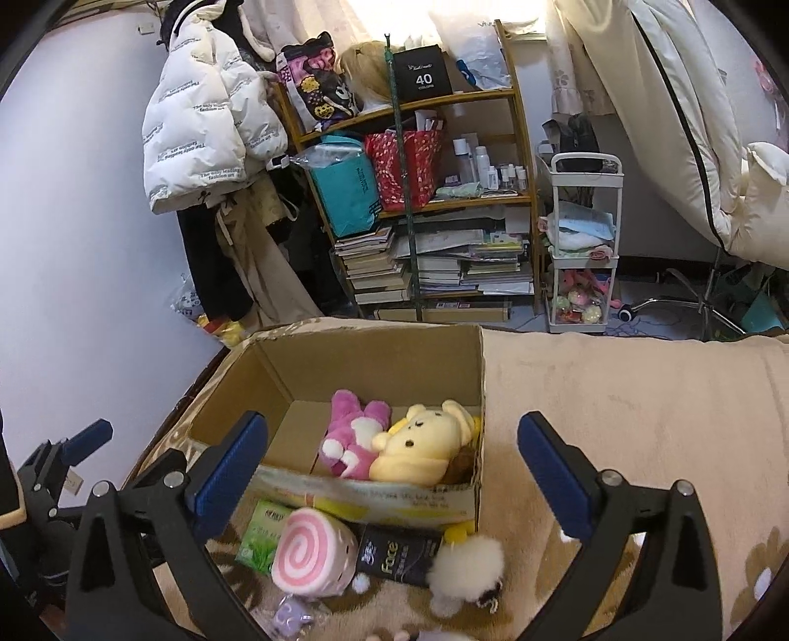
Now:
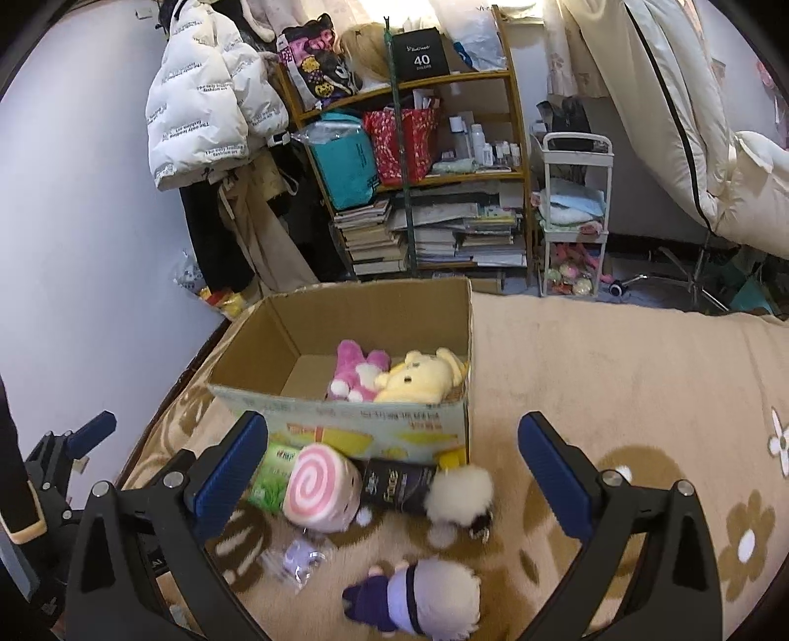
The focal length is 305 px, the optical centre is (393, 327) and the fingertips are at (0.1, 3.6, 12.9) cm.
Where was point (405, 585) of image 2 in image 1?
out of view
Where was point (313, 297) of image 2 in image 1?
[306, 341]
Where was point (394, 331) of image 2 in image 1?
[396, 380]
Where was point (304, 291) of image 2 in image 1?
[296, 332]
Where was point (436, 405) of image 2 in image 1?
[442, 487]
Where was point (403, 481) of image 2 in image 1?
[403, 553]
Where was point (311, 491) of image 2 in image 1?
[302, 561]
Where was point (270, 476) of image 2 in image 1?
[259, 536]
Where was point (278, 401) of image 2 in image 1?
[261, 469]
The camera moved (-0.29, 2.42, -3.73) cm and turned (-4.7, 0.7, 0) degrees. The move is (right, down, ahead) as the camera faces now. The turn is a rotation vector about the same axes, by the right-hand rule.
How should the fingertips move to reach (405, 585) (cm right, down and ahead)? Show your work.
Match in image 1: out of view, so can't triangulate
Depth by eye ≈ 16.1 cm
Right of the camera ≈ 0.9 cm
Down from the camera ≈ 18.6 cm
Offset = (right, down, depth) - fingertips = (0.9, 18.6, 16.1) - (0.1, 3.6, 12.9) = (0.8, 15.0, 3.2) cm
Is that point where the fingertips would close? no
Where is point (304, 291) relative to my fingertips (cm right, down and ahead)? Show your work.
Match in image 1: (296, 332)
Lens distortion: too large to triangulate
Depth by eye ≈ 33.4 cm
Right of the camera ≈ -10.1 cm
Down from the camera ≈ -4.1 cm
Offset = (right, down, depth) - fingertips = (-10.1, -4.1, 33.4) - (0.1, 3.6, 12.9) = (-10.2, -7.7, 20.5) cm
Is that point where the fingertips would close? no
